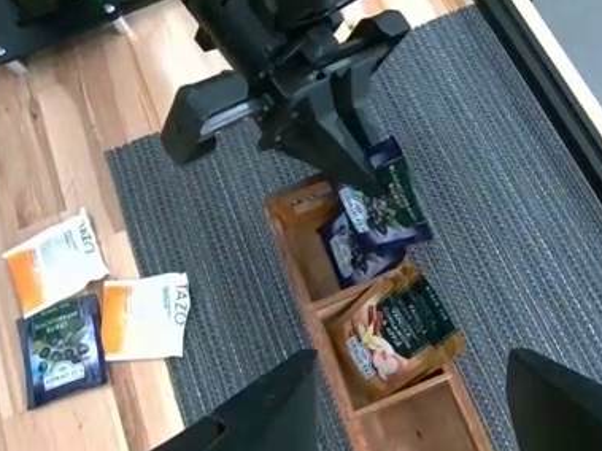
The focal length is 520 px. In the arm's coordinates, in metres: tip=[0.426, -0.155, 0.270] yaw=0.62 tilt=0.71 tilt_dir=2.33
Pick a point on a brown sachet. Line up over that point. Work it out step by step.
Brown sachet: pixel (401, 326)
Going straight down, the gripper lands at: (430, 436)
Gap right in the image ≈ -0.017 m
Gap up in the image ≈ 0.066 m
Image right, in the arm's axes = (cos(yaw), sin(yaw)) = (cos(0.62), sin(0.62)) = (0.814, 0.581)
Image up, in the arm's axes = (-sin(yaw), cos(yaw)) = (-0.581, 0.814)
Move = gap right × image right + gap up × image up = -0.017 × (0.814, 0.581) + 0.066 × (-0.581, 0.814) = (-0.052, 0.044) m
Goal = tip + move = (0.426, -0.155) + (-0.052, 0.044) = (0.374, -0.111) m
Distance to move = √((-0.052)² + 0.044²) = 0.068 m
Already lined up (within 0.02 m)? 0.068 ≥ 0.02, so no
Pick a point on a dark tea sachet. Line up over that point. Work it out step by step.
Dark tea sachet: pixel (388, 196)
Going straight down, the gripper lands at: (430, 436)
Gap right in the image ≈ -0.022 m
Gap up in the image ≈ 0.148 m
Image right, in the arm's axes = (cos(yaw), sin(yaw)) = (cos(0.62), sin(0.62)) = (0.814, 0.581)
Image up, in the arm's axes = (-sin(yaw), cos(yaw)) = (-0.581, 0.814)
Move = gap right × image right + gap up × image up = -0.022 × (0.814, 0.581) + 0.148 × (-0.581, 0.814) = (-0.104, 0.108) m
Goal = tip + move = (0.426, -0.155) + (-0.104, 0.108) = (0.322, -0.047) m
Distance to move = √((-0.104)² + 0.108²) = 0.150 m
Already lined up (within 0.02 m)? 0.150 ≥ 0.02, so no
